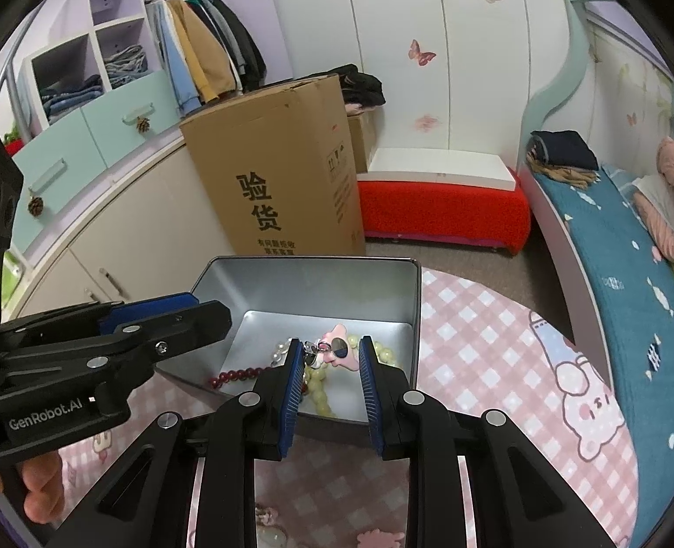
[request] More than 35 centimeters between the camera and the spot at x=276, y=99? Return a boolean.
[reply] true
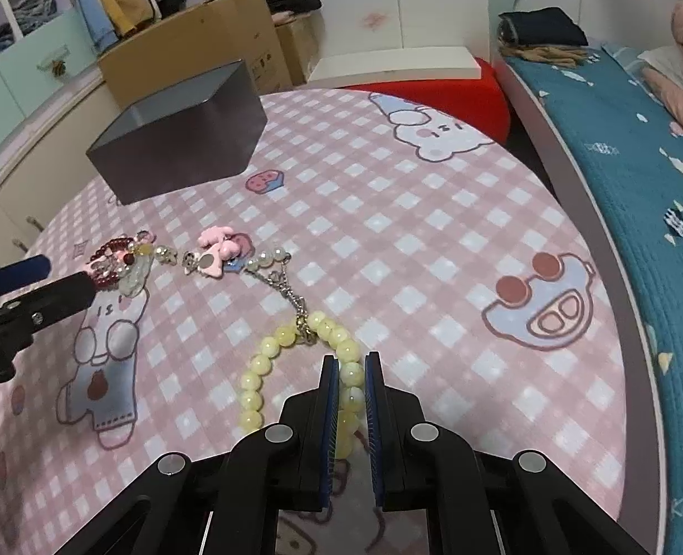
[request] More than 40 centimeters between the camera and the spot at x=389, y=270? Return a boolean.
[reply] false
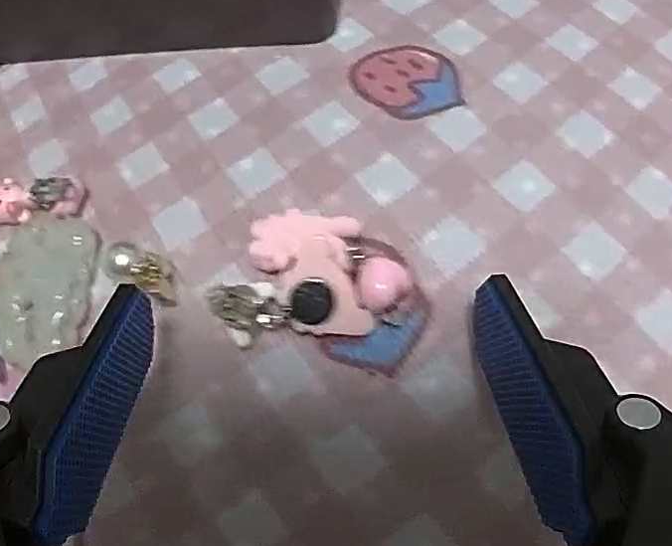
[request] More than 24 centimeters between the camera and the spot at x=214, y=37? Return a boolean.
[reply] false
